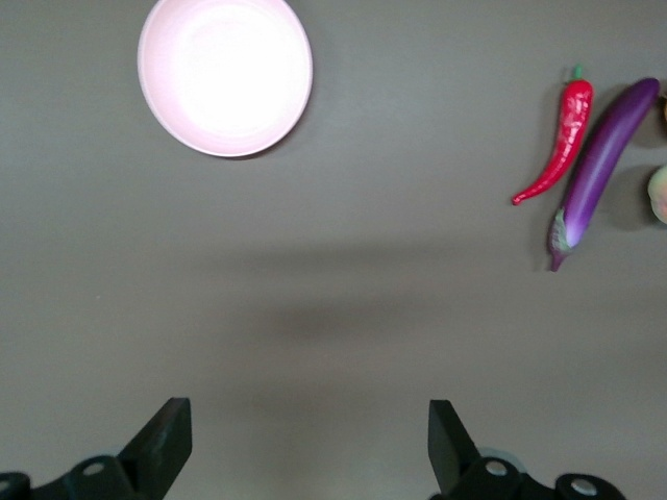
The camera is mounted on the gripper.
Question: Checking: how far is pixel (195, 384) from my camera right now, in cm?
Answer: Approx. 56.9 cm

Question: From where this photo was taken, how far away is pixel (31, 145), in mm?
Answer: Approx. 500 mm

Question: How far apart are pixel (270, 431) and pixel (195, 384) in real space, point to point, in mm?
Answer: Approx. 128 mm

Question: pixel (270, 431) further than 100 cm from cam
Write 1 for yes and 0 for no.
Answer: 0

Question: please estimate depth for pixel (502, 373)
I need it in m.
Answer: Approx. 0.568 m

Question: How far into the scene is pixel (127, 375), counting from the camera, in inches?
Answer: Approx. 22.3 in

